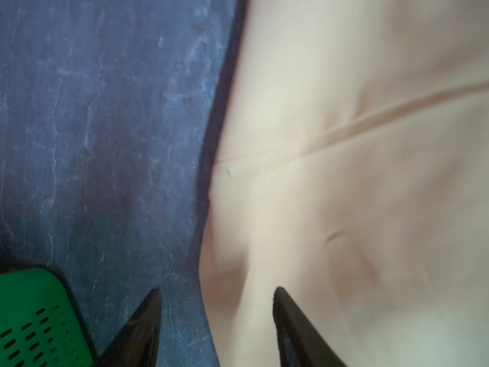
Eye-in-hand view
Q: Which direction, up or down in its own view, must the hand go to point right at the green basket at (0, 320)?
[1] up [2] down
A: [2] down
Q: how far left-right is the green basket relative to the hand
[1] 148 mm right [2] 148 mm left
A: [2] 148 mm left
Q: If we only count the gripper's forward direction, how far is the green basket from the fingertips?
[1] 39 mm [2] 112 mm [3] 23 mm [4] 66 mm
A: [3] 23 mm
